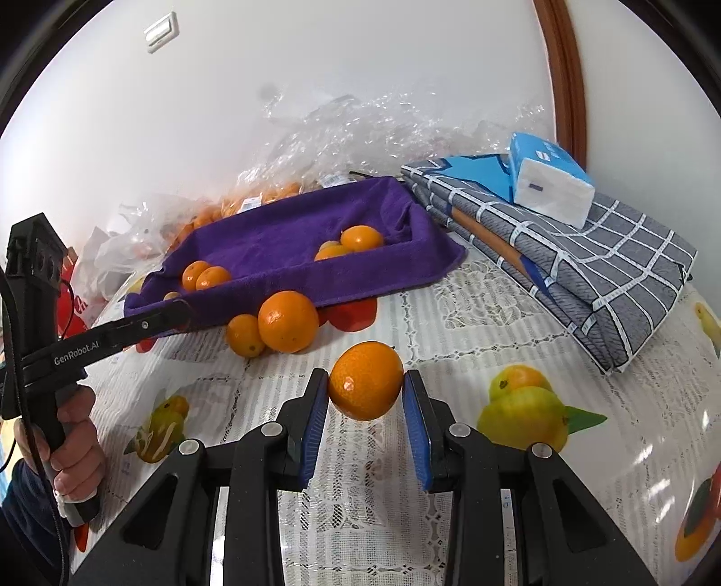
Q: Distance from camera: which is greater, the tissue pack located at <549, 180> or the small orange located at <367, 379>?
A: The tissue pack.
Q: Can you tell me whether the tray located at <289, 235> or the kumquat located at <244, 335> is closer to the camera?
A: It looks like the kumquat is nearer.
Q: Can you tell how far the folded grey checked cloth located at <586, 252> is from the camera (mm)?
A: 181 millimeters or so.
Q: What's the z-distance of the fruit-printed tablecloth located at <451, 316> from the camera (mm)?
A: Looks like 191 millimeters.
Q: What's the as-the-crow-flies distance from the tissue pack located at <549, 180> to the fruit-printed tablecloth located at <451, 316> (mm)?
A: approx 181 millimeters
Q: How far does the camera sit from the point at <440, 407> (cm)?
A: About 9 centimeters from the camera.
